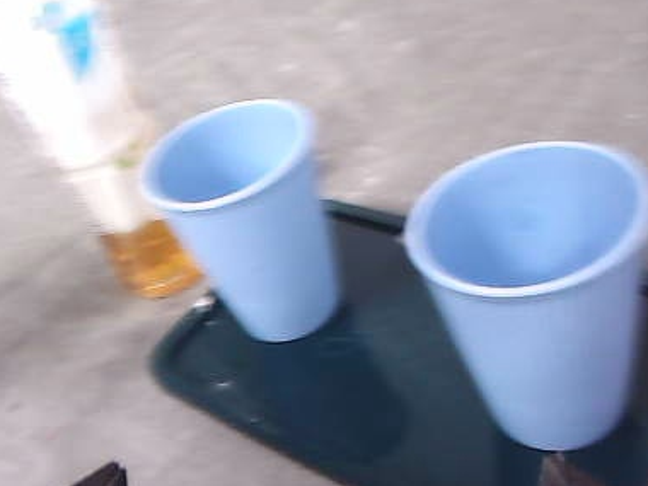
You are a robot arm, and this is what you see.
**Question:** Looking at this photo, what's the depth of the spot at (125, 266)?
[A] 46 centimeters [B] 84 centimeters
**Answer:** [A] 46 centimeters

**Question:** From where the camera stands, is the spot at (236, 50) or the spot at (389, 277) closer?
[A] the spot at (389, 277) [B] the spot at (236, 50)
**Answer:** [A] the spot at (389, 277)

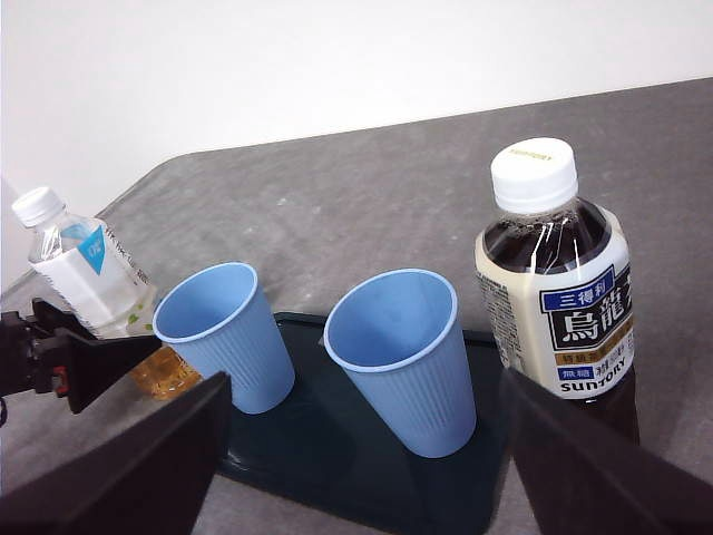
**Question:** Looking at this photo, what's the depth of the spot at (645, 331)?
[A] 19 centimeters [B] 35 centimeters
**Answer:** [B] 35 centimeters

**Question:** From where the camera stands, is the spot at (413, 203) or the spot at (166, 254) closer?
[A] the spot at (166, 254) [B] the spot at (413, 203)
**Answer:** [B] the spot at (413, 203)

